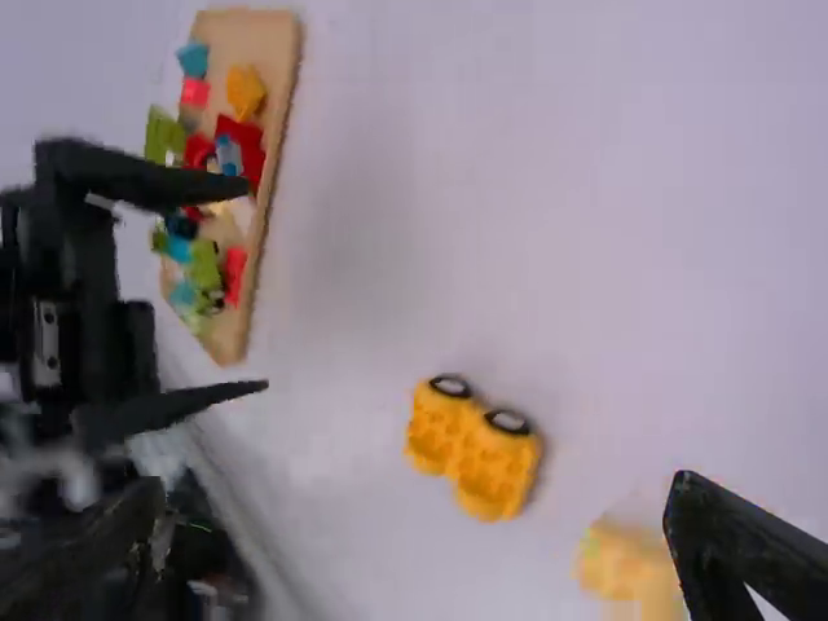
Vertical direction from the tool axis to the small yellow block near (x=626, y=562) in wrist view = down
the small yellow block near (x=626, y=562) distance from viewpoint (cm) = 23.8
lateral gap from the fingertips to the small yellow block near (x=626, y=562) (cm) = right: 9.9
